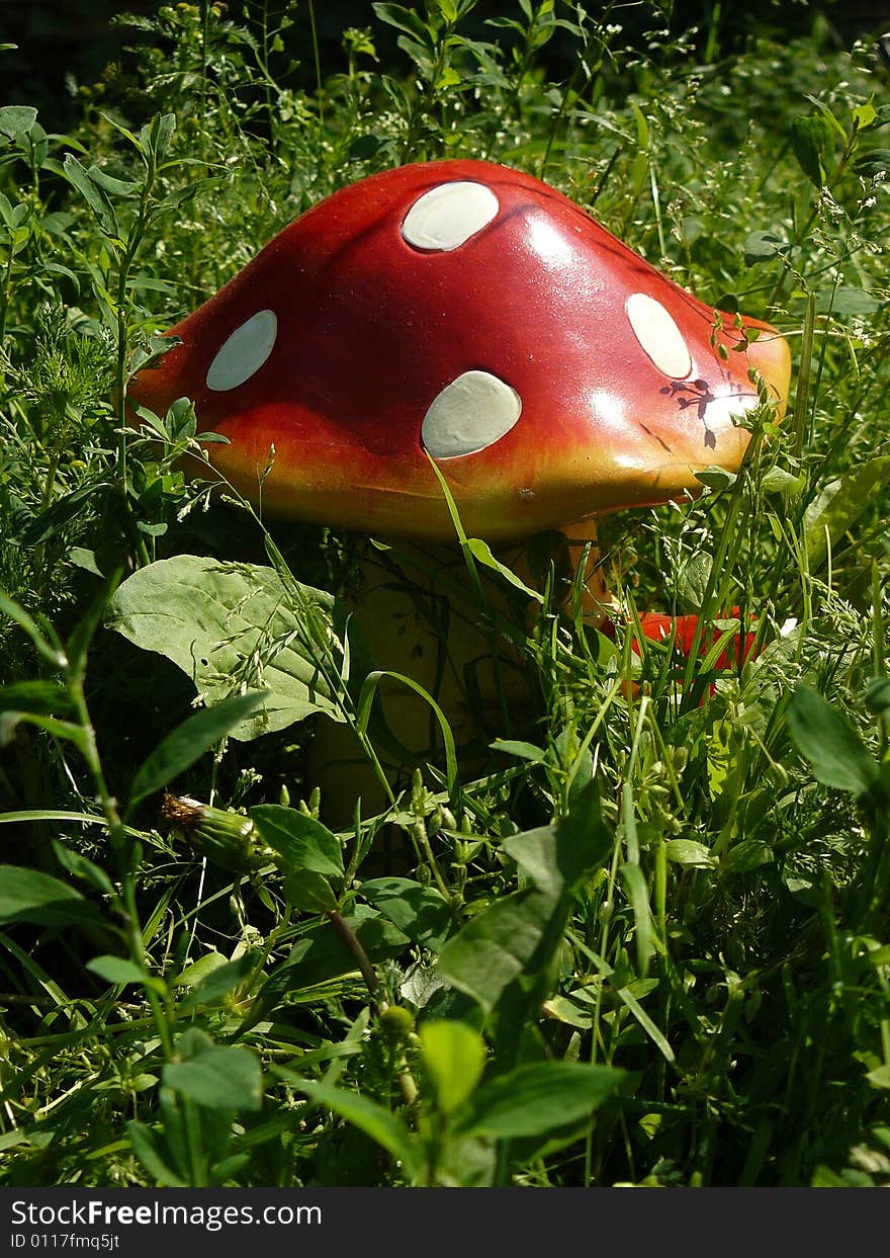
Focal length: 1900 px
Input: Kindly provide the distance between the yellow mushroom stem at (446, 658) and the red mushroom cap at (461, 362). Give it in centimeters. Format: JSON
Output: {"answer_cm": 15.7}
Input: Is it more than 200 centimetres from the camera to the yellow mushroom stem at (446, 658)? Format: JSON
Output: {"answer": false}
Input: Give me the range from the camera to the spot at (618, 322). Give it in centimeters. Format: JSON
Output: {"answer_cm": 85.0}
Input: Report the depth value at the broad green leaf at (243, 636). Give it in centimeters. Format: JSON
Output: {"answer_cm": 83.0}
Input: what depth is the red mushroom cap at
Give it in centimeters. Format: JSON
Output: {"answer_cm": 82.6}
